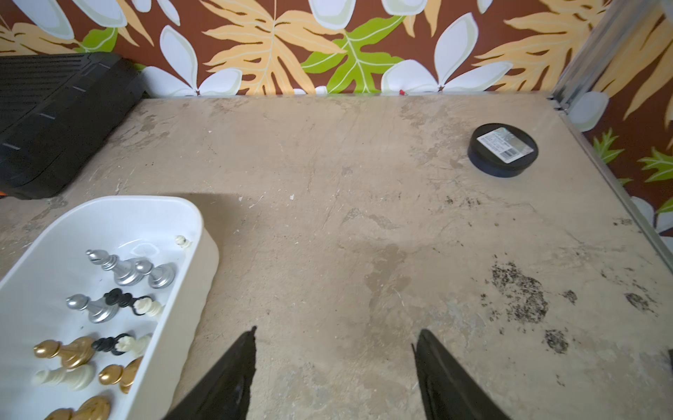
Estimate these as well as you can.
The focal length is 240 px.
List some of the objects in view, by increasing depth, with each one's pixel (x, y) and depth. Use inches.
1. gold chess piece: [112, 374], 7.4 in
2. black chess piece: [107, 344], 8.3 in
3. white chess piece: [77, 379], 8.3 in
4. white chess piece: [144, 305], 8.3 in
5. black chess piece: [116, 296], 8.4 in
6. gold chess piece: [77, 353], 8.4 in
7. white chess piece: [138, 347], 8.5 in
8. silver chess piece: [99, 312], 9.4 in
9. silver chess piece: [125, 273], 9.9 in
10. silver chess piece: [160, 276], 10.0 in
11. black round container: [484, 159], 12.5 in

